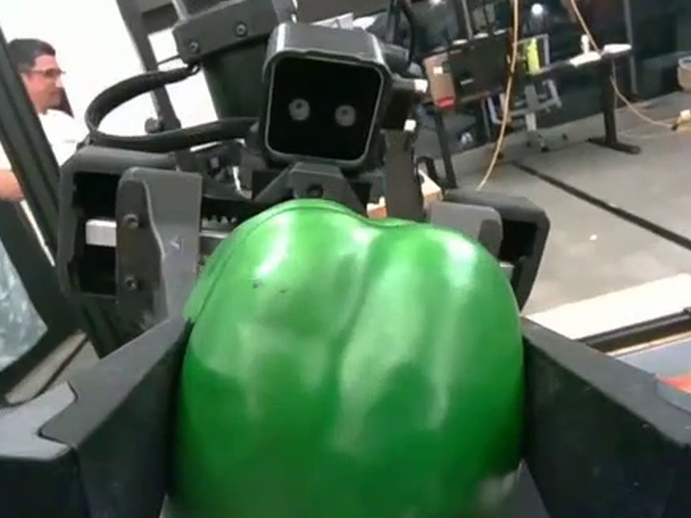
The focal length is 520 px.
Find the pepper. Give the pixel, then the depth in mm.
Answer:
(347, 377), 78 mm

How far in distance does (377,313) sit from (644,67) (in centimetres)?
584.5

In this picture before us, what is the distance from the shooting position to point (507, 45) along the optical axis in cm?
431.2

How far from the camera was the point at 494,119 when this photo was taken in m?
4.64

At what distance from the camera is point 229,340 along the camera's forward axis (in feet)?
0.27

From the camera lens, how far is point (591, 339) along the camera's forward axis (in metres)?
0.70

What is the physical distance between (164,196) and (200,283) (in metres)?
0.07

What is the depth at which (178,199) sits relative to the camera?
166mm

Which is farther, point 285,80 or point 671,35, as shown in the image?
point 671,35

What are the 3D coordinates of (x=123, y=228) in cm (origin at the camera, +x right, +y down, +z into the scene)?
(-7.5, -1.0, 16.9)

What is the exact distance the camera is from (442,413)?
3.11 inches

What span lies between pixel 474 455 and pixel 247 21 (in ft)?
0.70

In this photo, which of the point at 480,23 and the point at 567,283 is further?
the point at 480,23

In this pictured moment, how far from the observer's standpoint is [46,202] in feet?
1.60

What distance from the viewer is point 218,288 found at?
0.09 metres

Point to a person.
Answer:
[43,85]

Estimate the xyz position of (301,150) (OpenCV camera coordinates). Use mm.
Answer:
(-18, -43, 205)

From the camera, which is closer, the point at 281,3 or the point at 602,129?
the point at 281,3

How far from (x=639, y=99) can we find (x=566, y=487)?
230.07 inches
